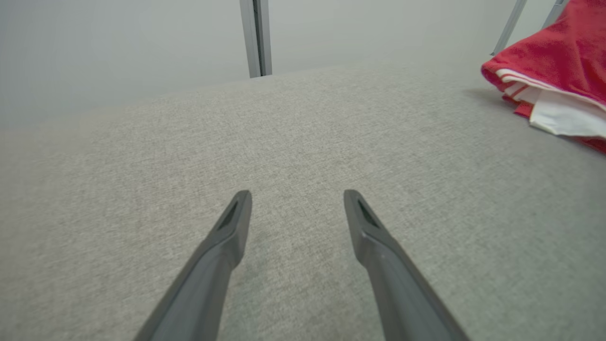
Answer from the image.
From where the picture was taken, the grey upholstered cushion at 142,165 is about 16 cm away.
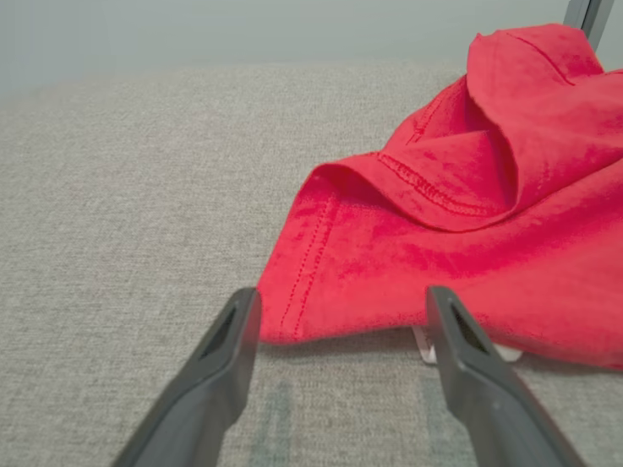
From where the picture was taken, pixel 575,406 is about 11 cm away.
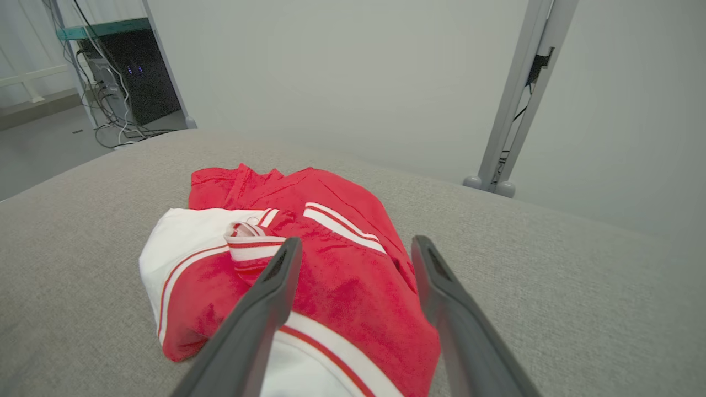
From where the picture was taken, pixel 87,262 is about 26 cm away.
